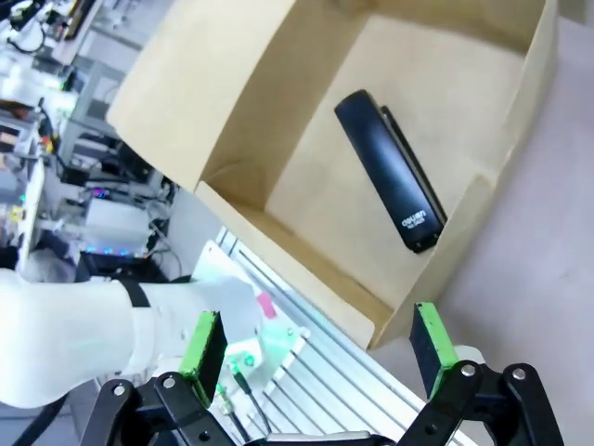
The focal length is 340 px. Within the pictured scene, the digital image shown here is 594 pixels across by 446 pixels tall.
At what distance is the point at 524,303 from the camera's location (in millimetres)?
187

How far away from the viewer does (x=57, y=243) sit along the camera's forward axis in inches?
71.32

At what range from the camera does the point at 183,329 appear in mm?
388

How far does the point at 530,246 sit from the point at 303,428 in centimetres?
38.6

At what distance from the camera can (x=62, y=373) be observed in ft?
0.806

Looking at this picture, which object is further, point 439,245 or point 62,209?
point 62,209

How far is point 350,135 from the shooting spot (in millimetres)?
223

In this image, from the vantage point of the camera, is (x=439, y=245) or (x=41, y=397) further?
(x=41, y=397)

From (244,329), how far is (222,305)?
4.6 centimetres

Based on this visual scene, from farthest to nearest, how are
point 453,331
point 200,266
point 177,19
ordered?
point 200,266 > point 177,19 > point 453,331

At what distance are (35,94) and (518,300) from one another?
71.30 inches

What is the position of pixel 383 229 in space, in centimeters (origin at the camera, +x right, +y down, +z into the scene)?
(6.7, 0.0, 25.5)

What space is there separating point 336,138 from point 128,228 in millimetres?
1826

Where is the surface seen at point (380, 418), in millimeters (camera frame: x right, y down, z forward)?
(103, 231, 364)

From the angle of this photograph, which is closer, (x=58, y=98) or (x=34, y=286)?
(x=34, y=286)

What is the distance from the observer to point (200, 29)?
0.279 meters

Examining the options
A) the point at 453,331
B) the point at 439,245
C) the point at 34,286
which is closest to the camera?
the point at 439,245

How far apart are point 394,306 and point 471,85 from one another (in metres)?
0.181

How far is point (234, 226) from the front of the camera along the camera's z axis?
228 millimetres

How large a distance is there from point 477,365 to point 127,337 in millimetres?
343

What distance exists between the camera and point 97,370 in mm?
295

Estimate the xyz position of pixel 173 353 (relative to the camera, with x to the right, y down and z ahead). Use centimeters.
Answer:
(-15.3, 15.2, 38.3)

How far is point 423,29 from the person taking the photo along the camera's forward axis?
24.8 centimetres
